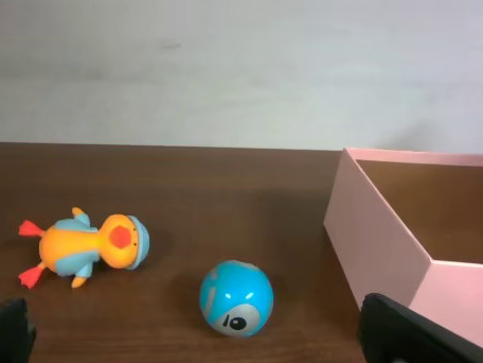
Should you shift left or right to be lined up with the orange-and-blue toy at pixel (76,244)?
left

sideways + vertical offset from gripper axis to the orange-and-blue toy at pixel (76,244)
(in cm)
left 11.1 and down 10.8

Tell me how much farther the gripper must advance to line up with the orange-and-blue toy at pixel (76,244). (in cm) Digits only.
18.8

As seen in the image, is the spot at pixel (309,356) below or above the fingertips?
below

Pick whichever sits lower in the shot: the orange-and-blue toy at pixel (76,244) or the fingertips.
the fingertips

